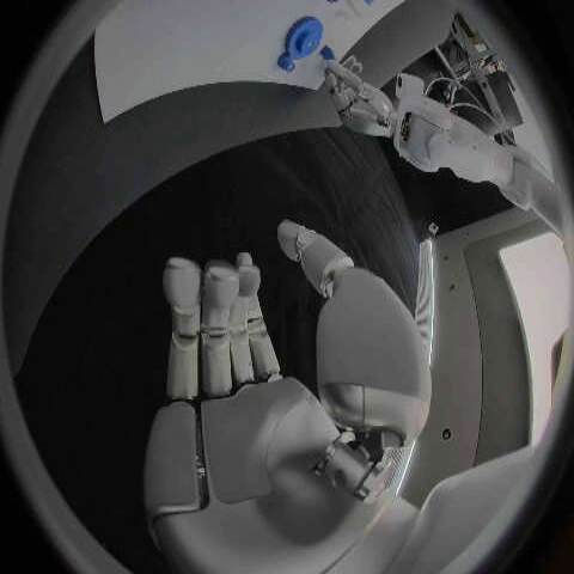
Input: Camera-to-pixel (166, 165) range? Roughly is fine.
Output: 7 inches
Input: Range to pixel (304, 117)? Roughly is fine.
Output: 14 inches
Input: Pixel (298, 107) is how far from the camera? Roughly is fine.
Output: 12 inches
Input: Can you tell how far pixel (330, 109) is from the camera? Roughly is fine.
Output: 16 inches
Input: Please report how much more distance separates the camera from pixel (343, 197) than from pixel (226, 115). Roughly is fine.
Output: 36 inches
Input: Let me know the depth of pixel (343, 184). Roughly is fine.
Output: 45 inches
